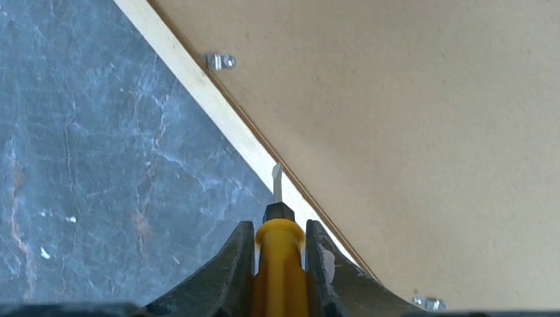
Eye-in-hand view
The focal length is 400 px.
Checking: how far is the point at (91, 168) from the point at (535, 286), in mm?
about 309 mm
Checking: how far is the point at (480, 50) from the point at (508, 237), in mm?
about 115 mm
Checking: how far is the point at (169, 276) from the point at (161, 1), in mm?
about 198 mm
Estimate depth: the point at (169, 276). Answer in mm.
about 310 mm
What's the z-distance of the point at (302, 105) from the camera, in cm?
about 24 cm
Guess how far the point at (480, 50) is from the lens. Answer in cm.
about 21 cm
